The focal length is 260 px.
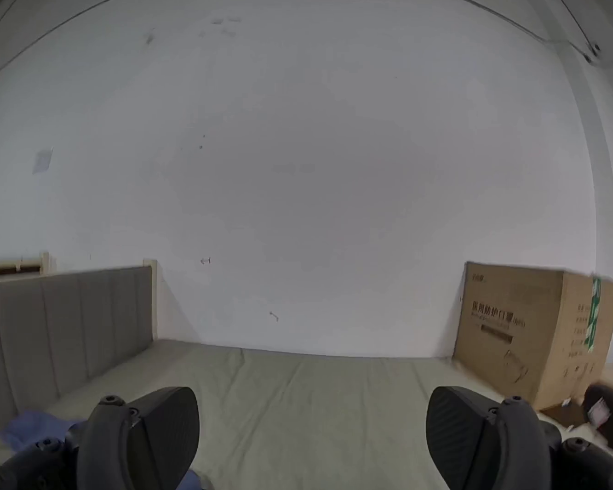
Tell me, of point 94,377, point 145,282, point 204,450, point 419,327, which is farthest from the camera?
point 419,327

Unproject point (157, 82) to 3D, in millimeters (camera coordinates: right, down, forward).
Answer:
(-850, -961, 1175)

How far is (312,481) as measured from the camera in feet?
1.20

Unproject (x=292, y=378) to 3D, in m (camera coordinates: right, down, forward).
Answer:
(-0.051, 0.473, 0.844)

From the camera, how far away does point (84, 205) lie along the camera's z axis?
3.725 feet

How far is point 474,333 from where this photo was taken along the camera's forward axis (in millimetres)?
1001

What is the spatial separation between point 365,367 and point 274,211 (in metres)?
0.78

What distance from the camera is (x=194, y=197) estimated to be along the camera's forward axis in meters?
1.15

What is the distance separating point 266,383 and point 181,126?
1243 millimetres

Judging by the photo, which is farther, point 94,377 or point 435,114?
point 435,114

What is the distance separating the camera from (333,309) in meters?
1.13

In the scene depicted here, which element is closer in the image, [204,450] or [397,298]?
[204,450]

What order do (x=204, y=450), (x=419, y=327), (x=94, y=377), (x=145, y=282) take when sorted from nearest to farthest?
(x=204, y=450) → (x=94, y=377) → (x=145, y=282) → (x=419, y=327)

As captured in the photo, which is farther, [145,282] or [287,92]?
[287,92]

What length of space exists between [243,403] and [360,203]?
0.93m

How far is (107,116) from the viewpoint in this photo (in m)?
1.16

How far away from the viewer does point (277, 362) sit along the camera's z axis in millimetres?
976

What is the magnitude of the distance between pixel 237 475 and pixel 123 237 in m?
1.21

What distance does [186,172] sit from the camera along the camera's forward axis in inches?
45.31

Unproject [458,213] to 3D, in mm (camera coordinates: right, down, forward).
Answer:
(749, -171, 1160)

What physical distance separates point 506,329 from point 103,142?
2197 mm

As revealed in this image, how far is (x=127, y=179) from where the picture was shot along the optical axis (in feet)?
3.76

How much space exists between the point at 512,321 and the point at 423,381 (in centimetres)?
42.6
